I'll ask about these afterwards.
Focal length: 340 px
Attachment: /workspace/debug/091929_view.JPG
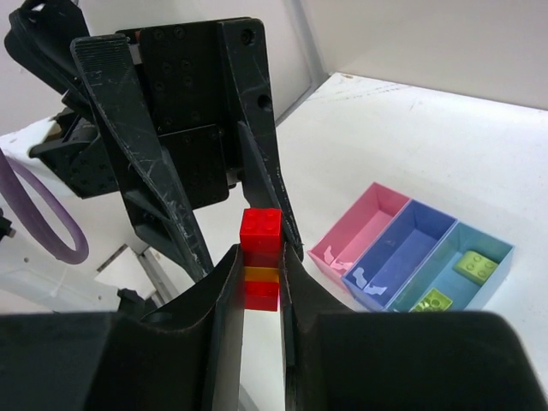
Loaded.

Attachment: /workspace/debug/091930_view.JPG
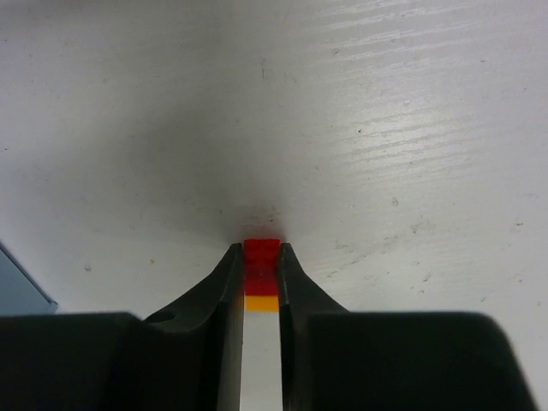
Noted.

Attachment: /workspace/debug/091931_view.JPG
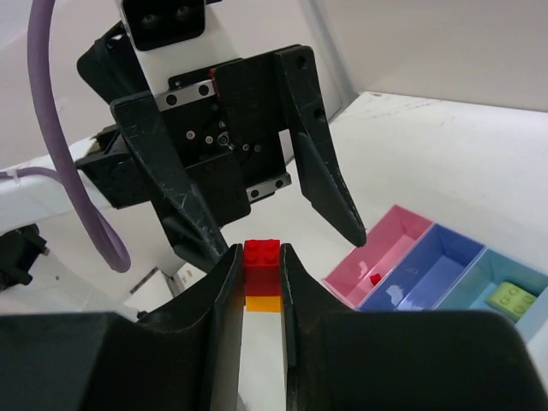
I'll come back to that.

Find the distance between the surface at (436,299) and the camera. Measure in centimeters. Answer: 46.5 centimeters.
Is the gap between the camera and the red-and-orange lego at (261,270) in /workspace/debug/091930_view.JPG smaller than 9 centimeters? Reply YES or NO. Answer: NO.
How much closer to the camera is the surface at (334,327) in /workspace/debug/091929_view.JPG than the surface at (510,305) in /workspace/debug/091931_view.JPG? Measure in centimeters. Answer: 36.2 centimeters.
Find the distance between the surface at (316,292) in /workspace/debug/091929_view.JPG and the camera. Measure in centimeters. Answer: 8.9 centimeters.
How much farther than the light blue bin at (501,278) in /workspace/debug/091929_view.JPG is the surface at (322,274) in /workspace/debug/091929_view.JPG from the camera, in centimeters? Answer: 14.2 centimeters.
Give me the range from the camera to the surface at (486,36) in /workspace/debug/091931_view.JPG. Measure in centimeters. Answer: 55.5 centimeters.
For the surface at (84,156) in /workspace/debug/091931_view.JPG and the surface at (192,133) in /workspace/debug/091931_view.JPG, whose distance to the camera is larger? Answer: The surface at (84,156) in /workspace/debug/091931_view.JPG.
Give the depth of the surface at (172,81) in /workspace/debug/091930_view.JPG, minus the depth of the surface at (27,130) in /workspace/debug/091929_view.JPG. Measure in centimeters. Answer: -18.8 centimeters.
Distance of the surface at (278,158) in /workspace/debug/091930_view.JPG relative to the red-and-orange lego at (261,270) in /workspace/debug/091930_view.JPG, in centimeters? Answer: 4.6 centimeters.
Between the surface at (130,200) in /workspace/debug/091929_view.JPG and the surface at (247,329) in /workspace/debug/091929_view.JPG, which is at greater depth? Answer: The surface at (247,329) in /workspace/debug/091929_view.JPG.
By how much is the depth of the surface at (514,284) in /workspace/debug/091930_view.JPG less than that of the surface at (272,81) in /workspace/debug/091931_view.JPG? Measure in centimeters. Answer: 3.8 centimeters.
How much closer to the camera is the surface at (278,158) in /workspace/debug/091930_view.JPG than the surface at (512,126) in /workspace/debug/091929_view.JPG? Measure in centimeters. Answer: 47.2 centimeters.
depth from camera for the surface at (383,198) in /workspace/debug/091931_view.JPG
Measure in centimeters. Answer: 64.0 centimeters.
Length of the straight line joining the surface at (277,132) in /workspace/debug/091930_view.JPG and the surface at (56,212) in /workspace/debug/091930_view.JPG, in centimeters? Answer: 10.0 centimeters.
